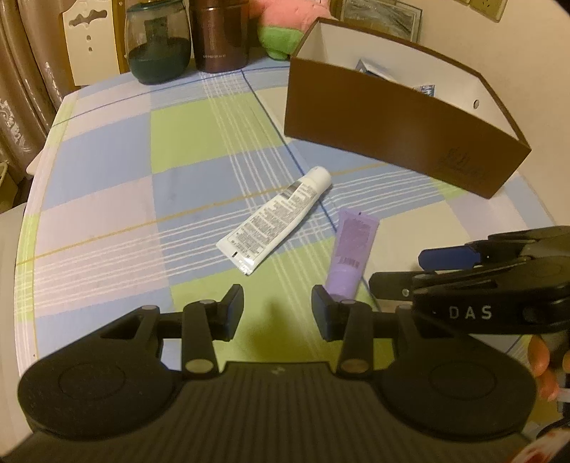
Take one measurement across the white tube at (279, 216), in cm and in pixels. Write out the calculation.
Physical size ≈ 4.2 cm
Endpoints: (265, 202), (293, 230)
Size in the image = √((293 - 265)² + (230 - 202)²) = 40 px
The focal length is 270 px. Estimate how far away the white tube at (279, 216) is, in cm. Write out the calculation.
Distance = focal length × physical size / size in the image = 270 × 4.2 / 40 = 28.4 cm
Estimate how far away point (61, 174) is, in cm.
28.3
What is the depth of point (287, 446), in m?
0.04
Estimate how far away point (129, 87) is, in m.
0.40
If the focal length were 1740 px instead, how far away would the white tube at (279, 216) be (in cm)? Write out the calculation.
Distance = focal length × physical size / size in the image = 1740 × 4.2 / 40 = 182.7 cm
